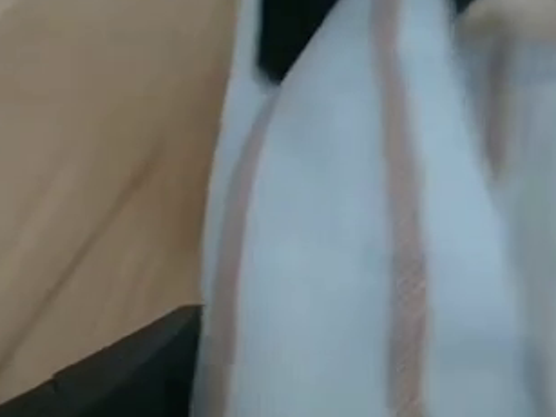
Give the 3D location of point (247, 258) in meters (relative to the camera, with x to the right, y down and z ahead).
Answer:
(-0.005, 0.009, 0.105)

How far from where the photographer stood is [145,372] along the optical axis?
3.20 inches

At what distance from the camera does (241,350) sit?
98mm

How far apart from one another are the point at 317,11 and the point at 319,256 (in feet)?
0.19

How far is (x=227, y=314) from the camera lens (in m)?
0.10

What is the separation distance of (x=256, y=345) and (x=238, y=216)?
0.97 inches

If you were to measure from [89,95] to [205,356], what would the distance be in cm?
11.3

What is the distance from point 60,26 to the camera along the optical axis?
0.20m

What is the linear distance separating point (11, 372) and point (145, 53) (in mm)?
106

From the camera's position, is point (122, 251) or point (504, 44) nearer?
point (122, 251)

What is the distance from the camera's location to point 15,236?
159mm

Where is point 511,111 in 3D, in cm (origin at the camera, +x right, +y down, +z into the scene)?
(7.8, -3.2, 18.9)

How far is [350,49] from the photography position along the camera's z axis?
127mm

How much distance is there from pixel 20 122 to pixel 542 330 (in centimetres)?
15.9

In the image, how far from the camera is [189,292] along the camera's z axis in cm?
15.5

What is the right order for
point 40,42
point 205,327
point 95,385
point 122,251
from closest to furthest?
point 95,385
point 205,327
point 122,251
point 40,42

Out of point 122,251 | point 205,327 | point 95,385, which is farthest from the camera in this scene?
point 122,251

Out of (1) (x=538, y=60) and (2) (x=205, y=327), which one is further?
(1) (x=538, y=60)

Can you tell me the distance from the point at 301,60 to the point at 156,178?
65 millimetres

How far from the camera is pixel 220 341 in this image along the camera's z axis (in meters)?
0.10

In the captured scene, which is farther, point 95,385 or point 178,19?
point 178,19

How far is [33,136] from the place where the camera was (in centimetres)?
17.6

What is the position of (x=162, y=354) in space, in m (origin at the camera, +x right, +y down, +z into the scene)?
(-0.017, 0.021, 0.086)
